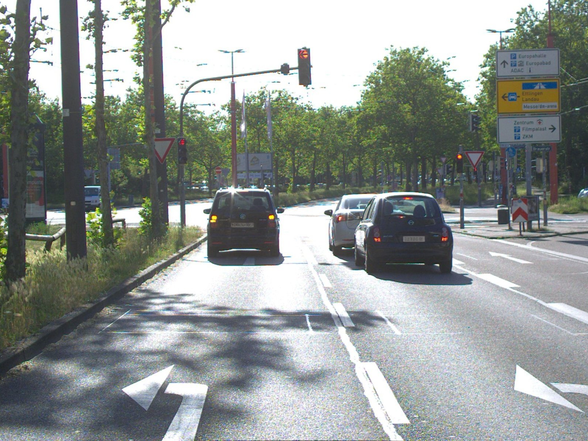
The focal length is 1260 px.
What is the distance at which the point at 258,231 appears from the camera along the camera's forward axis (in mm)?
29446

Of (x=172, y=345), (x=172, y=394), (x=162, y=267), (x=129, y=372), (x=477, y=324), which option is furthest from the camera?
(x=162, y=267)

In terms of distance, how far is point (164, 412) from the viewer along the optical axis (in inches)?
348

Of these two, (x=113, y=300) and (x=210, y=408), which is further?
(x=113, y=300)

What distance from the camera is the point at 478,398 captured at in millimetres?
9638

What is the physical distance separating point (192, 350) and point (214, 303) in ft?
16.6

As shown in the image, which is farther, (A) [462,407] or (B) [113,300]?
(B) [113,300]

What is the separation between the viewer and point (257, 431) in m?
8.20

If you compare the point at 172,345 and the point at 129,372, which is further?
the point at 172,345

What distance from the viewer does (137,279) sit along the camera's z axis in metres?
20.2

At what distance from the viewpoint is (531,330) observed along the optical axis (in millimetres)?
14396

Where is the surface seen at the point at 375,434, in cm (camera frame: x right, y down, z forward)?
(53, 138, 821)

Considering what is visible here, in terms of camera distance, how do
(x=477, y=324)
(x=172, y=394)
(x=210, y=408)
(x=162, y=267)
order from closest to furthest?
1. (x=210, y=408)
2. (x=172, y=394)
3. (x=477, y=324)
4. (x=162, y=267)

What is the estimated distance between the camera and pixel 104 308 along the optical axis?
50.3 ft

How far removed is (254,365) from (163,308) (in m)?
5.68

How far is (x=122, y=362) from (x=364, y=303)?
264 inches

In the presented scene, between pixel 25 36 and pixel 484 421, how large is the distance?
8473 millimetres

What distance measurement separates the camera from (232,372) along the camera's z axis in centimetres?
1092

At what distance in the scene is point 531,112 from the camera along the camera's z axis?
144 feet

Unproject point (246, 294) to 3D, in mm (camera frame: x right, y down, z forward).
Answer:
(-708, 1107, 18910)

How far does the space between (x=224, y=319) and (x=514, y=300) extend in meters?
5.00

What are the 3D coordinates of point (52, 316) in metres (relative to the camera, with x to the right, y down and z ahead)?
(-2.63, 1.05, 13.76)

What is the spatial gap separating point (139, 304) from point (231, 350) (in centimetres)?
513
